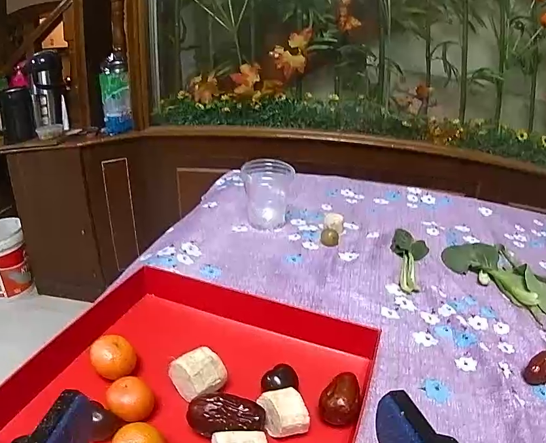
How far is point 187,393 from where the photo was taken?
0.261 m

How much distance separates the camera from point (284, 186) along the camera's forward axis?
56.5 cm

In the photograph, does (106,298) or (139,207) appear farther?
(139,207)

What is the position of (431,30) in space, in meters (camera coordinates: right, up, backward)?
(0.579, 0.710, -1.269)

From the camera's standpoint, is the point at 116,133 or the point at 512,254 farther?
the point at 116,133

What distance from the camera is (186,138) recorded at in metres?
1.464

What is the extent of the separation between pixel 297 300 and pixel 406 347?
12.3 cm

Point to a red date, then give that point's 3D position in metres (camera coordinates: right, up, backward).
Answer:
(542,366), at (0.251, -0.119, -0.290)

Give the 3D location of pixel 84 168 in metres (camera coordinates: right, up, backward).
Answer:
(-0.706, 0.221, -1.399)

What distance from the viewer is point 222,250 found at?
0.514 meters

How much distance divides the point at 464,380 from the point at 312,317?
0.150 meters

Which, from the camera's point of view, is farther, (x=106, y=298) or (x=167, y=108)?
(x=167, y=108)

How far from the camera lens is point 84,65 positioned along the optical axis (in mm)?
1397

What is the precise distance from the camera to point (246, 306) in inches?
13.91

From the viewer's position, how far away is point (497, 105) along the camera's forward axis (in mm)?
1326

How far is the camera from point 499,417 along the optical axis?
0.261m

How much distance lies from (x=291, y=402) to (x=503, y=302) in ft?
1.025

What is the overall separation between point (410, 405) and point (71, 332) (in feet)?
0.910
